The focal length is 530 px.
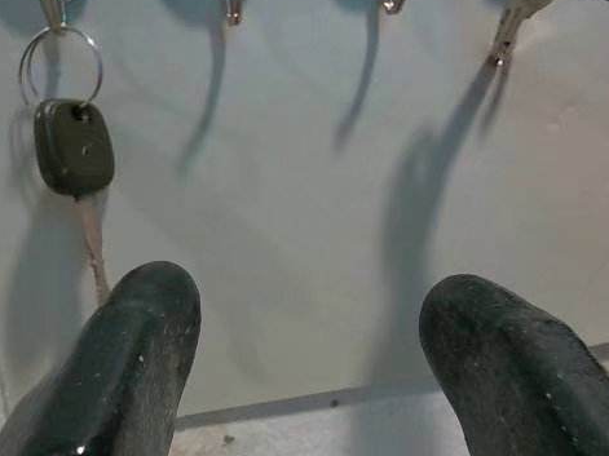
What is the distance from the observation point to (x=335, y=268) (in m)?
0.224

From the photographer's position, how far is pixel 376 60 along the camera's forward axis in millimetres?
211

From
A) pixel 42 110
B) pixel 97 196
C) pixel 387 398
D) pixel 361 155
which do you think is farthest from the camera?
pixel 387 398

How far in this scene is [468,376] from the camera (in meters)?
0.087

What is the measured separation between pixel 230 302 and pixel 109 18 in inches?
4.56

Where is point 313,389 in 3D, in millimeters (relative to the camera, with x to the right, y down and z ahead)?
(4, 72, 234)

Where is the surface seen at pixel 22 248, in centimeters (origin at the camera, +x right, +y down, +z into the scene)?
(-10.6, 0.8, 19.1)

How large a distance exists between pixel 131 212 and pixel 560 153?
7.27 inches

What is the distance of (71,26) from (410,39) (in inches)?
4.98

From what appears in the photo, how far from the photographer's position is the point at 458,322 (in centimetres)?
9.1

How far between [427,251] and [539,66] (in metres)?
0.090

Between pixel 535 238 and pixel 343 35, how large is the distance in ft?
0.411

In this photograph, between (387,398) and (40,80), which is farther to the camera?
(387,398)

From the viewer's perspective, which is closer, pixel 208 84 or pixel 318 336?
pixel 208 84

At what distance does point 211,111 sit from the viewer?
0.200 meters

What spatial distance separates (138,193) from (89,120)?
3.2cm

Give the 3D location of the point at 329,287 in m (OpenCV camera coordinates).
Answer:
(0.010, 0.025, 0.225)

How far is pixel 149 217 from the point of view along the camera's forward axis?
0.200 meters

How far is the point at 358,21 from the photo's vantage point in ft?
0.677

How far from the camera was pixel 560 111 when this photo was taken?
0.235 meters

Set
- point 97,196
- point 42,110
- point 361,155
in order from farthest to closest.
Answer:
point 361,155, point 97,196, point 42,110

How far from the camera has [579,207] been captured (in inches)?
9.74

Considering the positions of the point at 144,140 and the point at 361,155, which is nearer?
the point at 144,140
